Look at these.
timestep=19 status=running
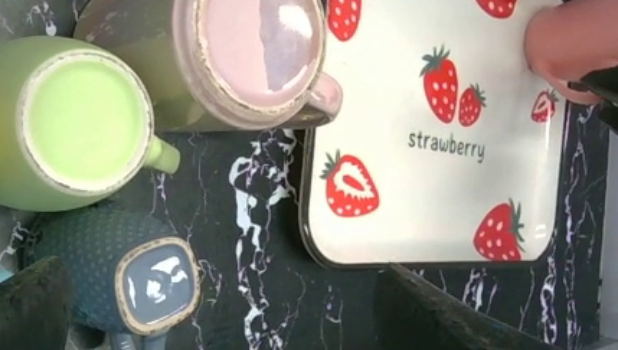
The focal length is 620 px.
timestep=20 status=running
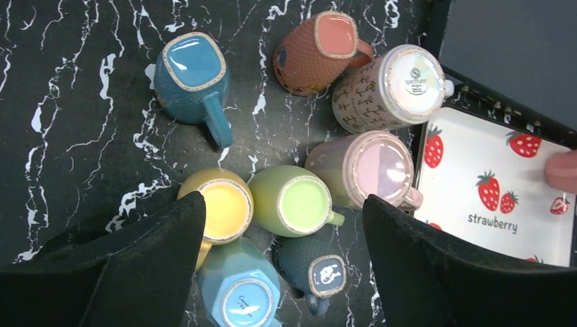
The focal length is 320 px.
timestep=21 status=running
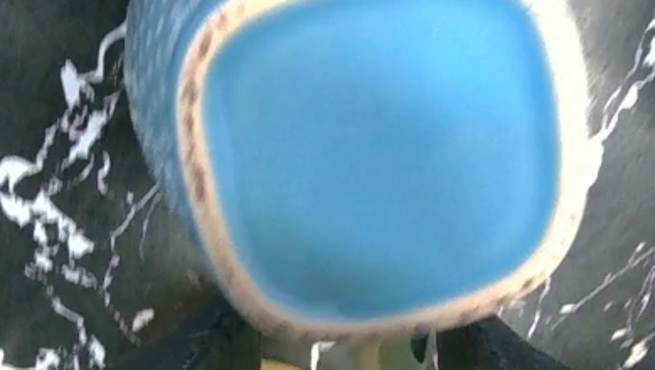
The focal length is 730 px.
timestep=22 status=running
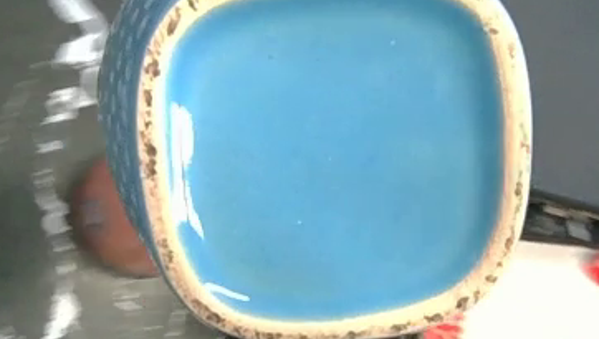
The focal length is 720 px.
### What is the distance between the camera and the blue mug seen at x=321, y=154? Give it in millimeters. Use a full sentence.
The blue mug seen at x=321, y=154 sits 95 mm from the camera.

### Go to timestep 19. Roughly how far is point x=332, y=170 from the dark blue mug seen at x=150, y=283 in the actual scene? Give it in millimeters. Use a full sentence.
Measured point to point, point x=332, y=170 and the dark blue mug seen at x=150, y=283 are 217 mm apart.

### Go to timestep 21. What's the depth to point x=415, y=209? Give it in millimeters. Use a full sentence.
From where the picture was taken, point x=415, y=209 is about 89 mm away.

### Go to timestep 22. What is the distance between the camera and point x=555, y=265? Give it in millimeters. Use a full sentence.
The distance between the lens and point x=555, y=265 is 584 mm.

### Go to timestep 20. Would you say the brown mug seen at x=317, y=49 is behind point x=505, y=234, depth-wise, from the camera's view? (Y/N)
N.

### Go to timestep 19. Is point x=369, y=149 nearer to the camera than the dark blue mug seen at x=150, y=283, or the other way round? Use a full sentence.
For the dark blue mug seen at x=150, y=283 versus point x=369, y=149, closer to the camera is the dark blue mug seen at x=150, y=283.

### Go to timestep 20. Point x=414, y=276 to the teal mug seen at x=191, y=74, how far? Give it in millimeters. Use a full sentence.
The distance from point x=414, y=276 to the teal mug seen at x=191, y=74 is 248 mm.

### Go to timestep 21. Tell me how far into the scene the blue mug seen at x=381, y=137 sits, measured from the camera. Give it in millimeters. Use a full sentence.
The image puts the blue mug seen at x=381, y=137 at a depth of 86 mm.

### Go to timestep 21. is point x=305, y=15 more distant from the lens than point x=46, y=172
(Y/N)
N.

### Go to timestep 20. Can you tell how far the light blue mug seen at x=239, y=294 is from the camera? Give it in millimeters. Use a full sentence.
The light blue mug seen at x=239, y=294 sits 279 mm from the camera.

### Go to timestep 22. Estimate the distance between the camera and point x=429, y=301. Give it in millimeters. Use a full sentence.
Along the camera's viewing axis, point x=429, y=301 is 99 mm out.

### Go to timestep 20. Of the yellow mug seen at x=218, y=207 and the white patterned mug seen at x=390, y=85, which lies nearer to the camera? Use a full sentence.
Of the yellow mug seen at x=218, y=207 and the white patterned mug seen at x=390, y=85, the shallower in depth is the yellow mug.

